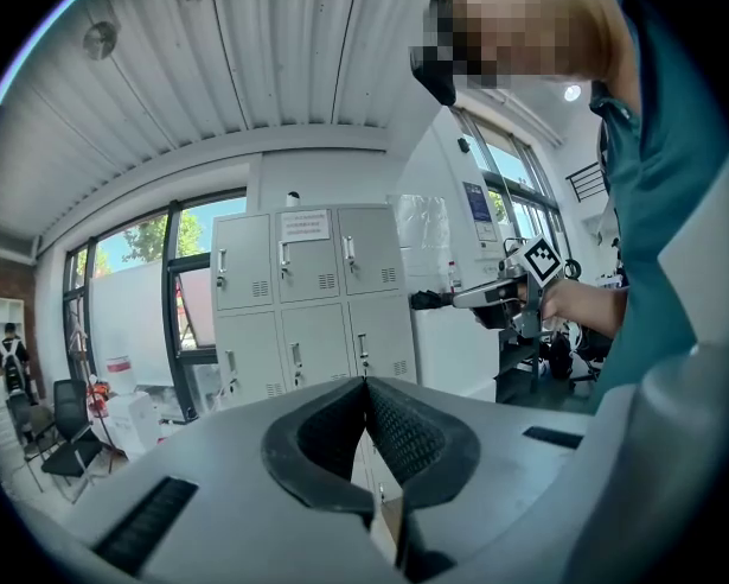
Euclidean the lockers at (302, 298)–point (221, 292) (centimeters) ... 38.8
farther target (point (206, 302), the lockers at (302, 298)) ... point (206, 302)
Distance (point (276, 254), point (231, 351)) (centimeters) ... 49.1
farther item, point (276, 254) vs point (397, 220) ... point (397, 220)
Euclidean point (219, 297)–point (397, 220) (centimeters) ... 101.4
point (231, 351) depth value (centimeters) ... 67.4
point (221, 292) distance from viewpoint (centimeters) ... 68.5
